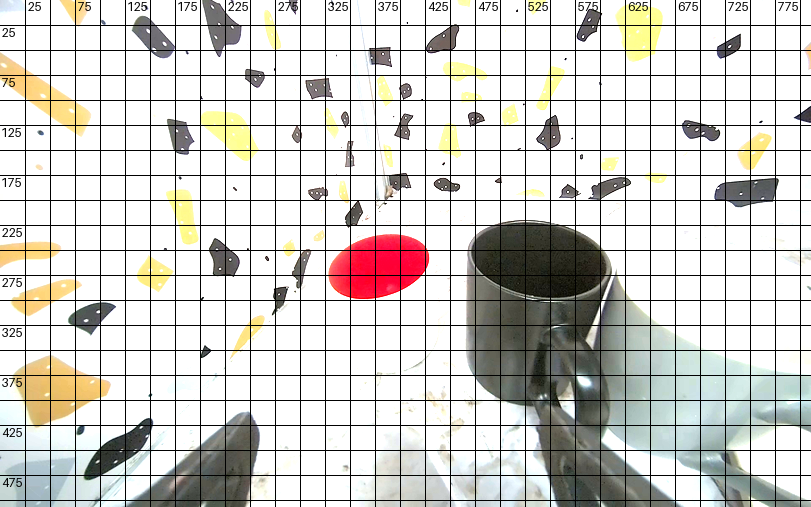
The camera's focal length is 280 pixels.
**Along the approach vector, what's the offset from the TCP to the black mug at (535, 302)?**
5.9cm

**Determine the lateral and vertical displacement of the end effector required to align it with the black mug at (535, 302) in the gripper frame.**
6.9cm to the right and 0.6cm up

